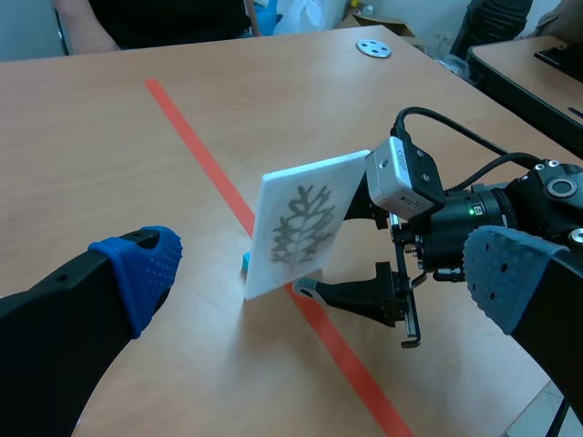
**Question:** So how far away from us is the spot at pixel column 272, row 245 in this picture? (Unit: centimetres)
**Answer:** 28.6

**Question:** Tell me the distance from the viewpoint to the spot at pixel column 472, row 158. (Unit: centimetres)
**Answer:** 53.2

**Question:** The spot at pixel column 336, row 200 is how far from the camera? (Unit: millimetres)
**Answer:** 283

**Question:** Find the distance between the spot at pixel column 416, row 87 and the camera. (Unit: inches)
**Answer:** 24.9

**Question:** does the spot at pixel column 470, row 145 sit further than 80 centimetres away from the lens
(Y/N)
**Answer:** N

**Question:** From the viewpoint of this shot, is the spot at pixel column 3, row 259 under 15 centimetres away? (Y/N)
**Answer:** N

